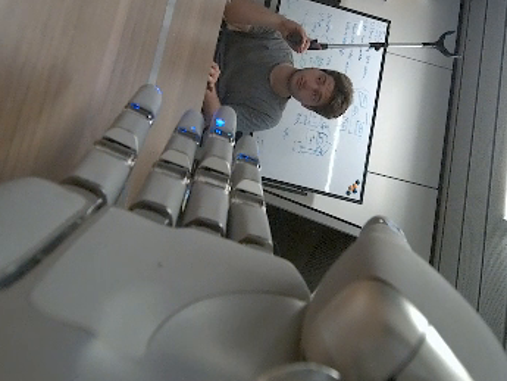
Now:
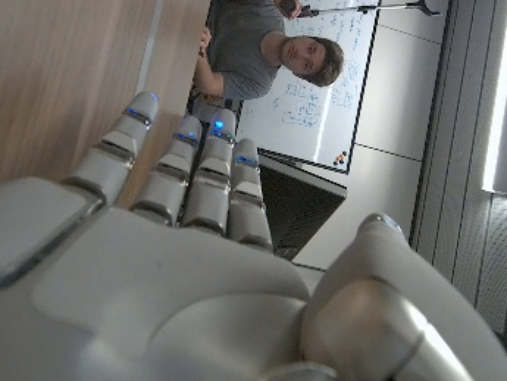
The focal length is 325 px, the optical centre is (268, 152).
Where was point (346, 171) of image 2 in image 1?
[359, 200]
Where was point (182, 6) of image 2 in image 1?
[185, 52]
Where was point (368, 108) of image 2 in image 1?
[379, 135]
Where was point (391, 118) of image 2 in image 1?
[404, 145]
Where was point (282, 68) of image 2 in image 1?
[292, 99]
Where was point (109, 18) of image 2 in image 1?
[97, 79]
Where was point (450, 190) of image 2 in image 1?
[470, 219]
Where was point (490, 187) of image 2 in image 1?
out of view
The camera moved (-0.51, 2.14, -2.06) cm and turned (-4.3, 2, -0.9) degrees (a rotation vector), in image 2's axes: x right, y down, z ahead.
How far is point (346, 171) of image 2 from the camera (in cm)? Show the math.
Same point in image 1: (359, 200)
Lens distortion: small
Corrected for the turn = (359, 200) rotated by (4.3, -2, 0.9) degrees = (346, 176)
Disparity in y = 176 − 171 = 5 px, too small to triangulate
Estimated depth ≈ 201.6 cm
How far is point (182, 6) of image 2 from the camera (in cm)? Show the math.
Same point in image 1: (185, 52)
Lens distortion: small, but non-square pixels can throw off triangulation
Estimated depth ≈ 35.9 cm
